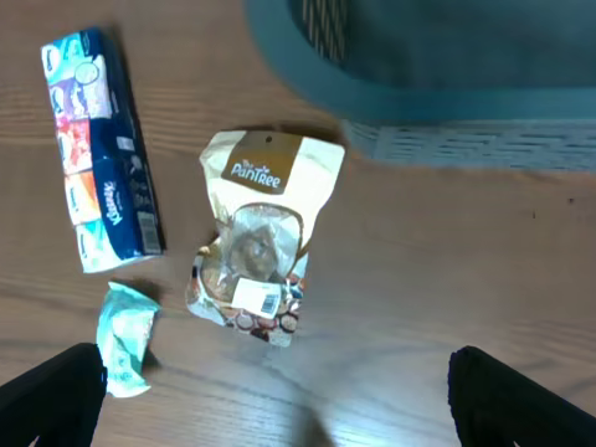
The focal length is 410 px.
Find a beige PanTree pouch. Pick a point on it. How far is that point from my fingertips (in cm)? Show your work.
Where the fingertips would meet: at (271, 366), depth ≈ 9.5 cm
Beige PanTree pouch: at (270, 169), depth ≈ 40.6 cm
Forward = object depth - fingertip depth = 40.6 - 9.5 = 31.1 cm
Right of the fingertips ≈ -0.4 cm
Down from the fingertips ≈ -8.8 cm
Total distance = √(forward² + right² + down²) = √(31.1² + (-0.4)² + (-8.8)²) = 32.3 cm
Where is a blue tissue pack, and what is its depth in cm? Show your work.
Pixel: (111, 199)
Edge pixels: (77, 32), (123, 264)
Apparent span = √((123 - 77)² + (264 - 32)²) = 237 px
True span ≈ 26.3 cm
Depth = focal length · true span / apparent span = 410 · 26.3 / 237 = 45.5 cm
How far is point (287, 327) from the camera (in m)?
0.434
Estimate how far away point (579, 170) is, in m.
0.396
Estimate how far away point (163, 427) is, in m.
0.456
